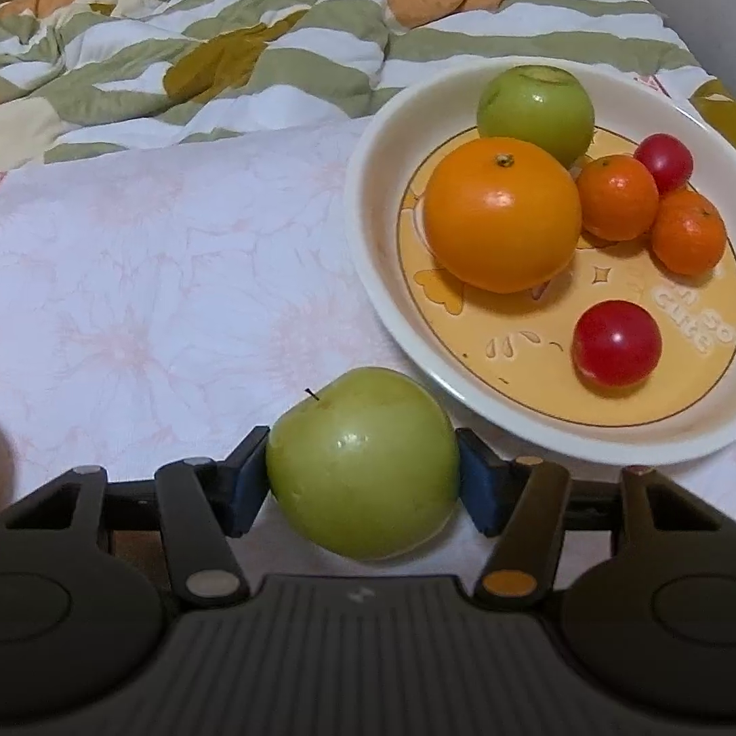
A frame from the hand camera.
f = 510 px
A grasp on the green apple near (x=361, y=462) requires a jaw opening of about 0.047 metres.
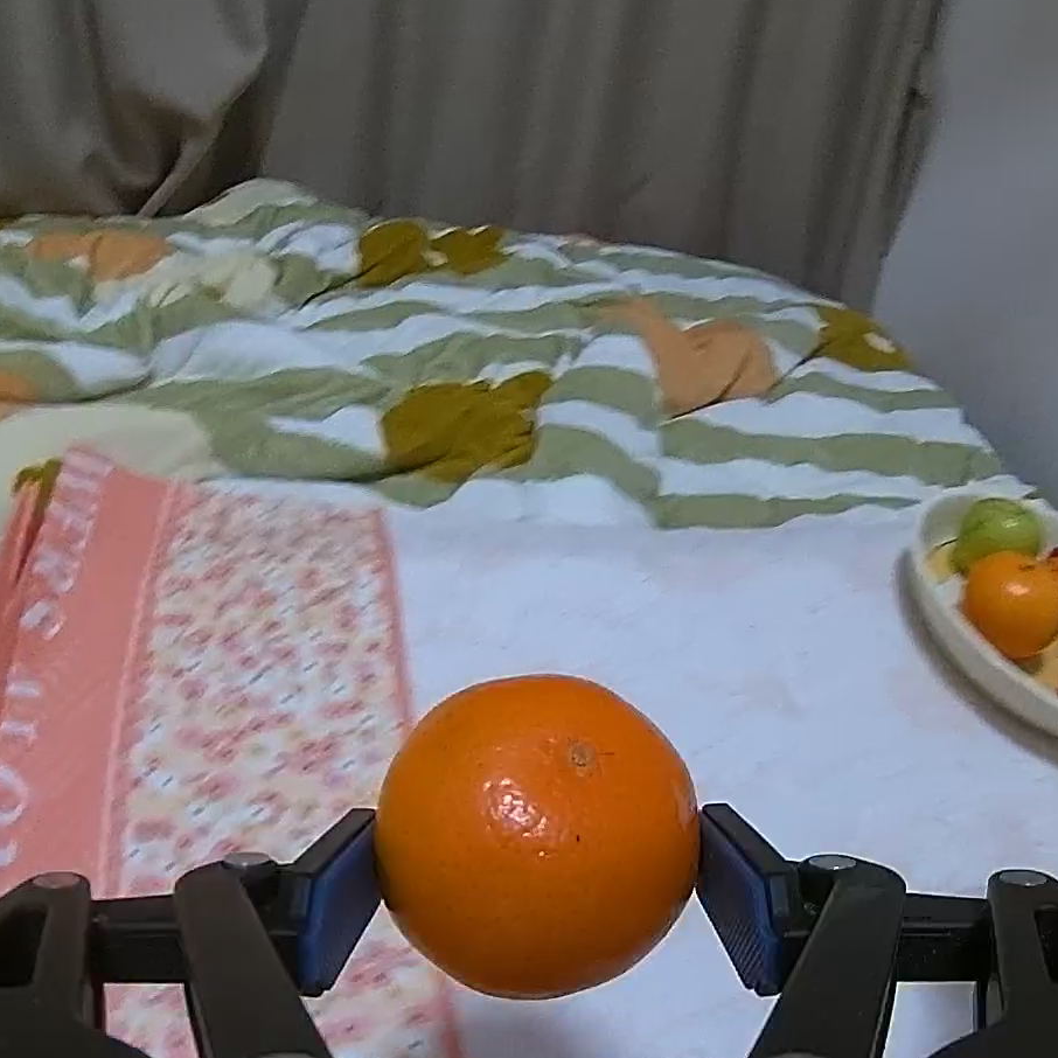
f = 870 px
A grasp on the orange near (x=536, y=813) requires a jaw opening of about 0.051 metres.
